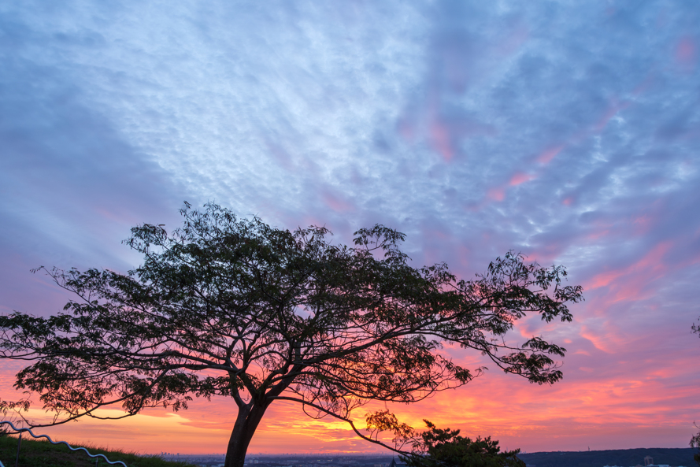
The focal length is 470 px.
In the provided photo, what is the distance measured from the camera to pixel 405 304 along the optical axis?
600 inches

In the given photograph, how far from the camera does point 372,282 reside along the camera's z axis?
15285 millimetres

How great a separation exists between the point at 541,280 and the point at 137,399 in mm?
12996

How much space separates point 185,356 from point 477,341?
9.48 meters

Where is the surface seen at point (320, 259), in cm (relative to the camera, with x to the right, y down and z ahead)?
(-94, 85, 1502)

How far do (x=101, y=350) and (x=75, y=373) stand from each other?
1.15 m

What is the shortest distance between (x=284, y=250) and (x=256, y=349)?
11.5 feet

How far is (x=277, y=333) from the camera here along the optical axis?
48.1ft

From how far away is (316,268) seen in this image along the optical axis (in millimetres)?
14661

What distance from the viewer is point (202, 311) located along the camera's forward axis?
1453 cm

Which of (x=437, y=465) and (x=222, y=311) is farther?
(x=437, y=465)

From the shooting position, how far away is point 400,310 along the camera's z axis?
14967mm

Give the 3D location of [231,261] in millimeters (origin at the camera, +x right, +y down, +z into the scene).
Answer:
(-3573, 859, 14251)

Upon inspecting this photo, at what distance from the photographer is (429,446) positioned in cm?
1467

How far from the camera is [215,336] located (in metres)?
15.4

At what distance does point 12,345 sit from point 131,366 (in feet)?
11.0

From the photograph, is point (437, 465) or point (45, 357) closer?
point (45, 357)

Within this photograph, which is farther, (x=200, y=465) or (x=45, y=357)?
(x=200, y=465)

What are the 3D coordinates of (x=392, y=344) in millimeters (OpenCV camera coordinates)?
(1390, 3645, 15402)

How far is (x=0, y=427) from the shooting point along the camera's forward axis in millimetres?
12732

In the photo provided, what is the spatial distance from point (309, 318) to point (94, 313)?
6.56m
